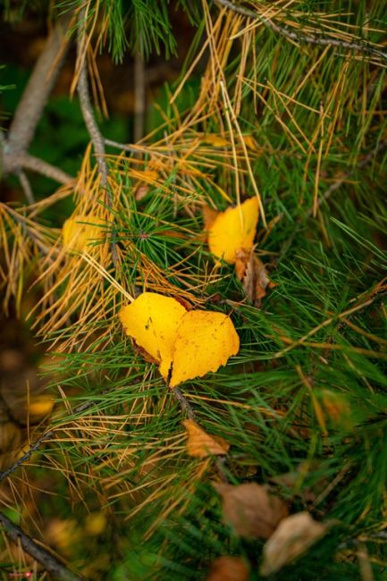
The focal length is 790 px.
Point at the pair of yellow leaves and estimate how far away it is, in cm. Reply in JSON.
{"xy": [180, 336], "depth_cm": 47.0}
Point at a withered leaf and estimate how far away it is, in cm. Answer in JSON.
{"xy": [251, 509], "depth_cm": 40.8}
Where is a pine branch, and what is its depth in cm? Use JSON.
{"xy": [91, 119], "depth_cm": 56.6}
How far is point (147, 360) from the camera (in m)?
0.49
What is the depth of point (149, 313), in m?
0.48
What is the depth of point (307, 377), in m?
0.43
